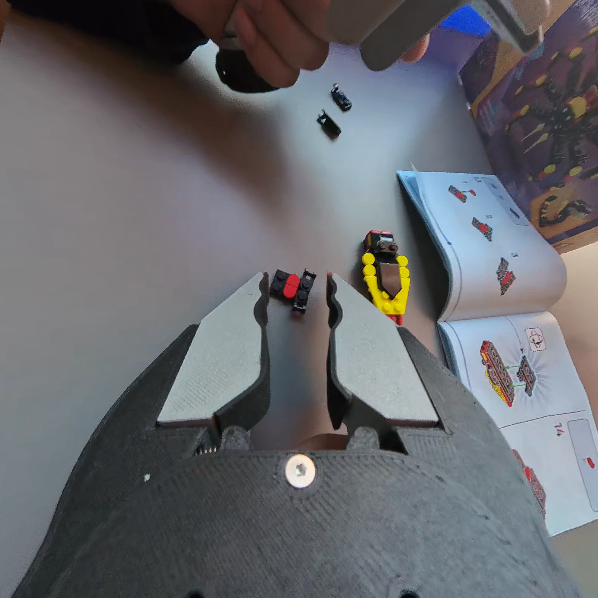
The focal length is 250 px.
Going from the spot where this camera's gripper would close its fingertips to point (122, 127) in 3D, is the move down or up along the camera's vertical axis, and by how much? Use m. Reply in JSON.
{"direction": "up", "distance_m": 0.098}

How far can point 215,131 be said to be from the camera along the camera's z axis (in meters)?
0.177

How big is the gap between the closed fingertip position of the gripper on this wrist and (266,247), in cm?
3.0

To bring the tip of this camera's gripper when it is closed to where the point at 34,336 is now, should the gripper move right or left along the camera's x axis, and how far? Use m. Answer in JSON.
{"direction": "left", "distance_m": 0.131}

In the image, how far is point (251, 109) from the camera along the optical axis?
0.621ft

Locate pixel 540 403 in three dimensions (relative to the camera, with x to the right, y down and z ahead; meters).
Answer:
(0.167, 0.072, 0.173)

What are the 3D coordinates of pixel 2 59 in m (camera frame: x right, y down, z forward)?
(-0.187, -0.151, 0.158)

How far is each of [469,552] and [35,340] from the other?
0.179m

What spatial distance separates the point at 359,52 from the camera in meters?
0.233

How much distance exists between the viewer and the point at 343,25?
0.358ft

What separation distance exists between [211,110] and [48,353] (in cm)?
18.3

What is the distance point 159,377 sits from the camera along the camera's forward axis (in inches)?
2.89

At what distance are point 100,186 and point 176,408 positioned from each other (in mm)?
155

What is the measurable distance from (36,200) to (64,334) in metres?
0.080

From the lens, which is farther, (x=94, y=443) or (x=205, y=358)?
(x=205, y=358)

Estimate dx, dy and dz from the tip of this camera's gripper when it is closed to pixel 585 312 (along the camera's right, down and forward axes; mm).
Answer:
(236, 25, 54)

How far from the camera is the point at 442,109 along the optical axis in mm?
236

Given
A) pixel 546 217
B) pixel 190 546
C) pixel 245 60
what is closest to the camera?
pixel 190 546

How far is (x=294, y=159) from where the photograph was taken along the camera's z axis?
0.186 meters

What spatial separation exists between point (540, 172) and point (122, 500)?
0.297 metres

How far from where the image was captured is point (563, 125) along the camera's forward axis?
17.8cm

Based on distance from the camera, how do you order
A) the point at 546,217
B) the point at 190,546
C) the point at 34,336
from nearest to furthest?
the point at 190,546 → the point at 34,336 → the point at 546,217

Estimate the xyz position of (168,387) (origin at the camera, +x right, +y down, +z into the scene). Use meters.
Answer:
(-0.037, 0.025, 0.071)

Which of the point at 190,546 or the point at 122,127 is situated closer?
the point at 190,546

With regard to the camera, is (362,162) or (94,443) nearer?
(94,443)

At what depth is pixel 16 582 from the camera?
101 mm

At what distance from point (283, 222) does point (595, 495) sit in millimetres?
272
